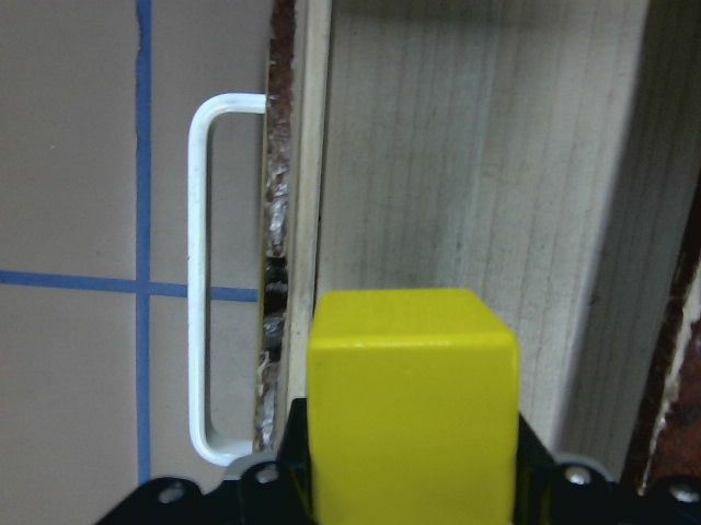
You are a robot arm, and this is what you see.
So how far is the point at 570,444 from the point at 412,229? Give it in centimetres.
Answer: 13.4 cm
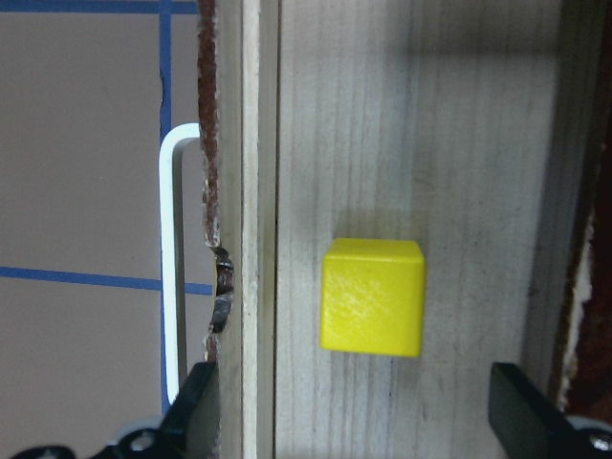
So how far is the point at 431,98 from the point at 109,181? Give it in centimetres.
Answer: 32.8 cm
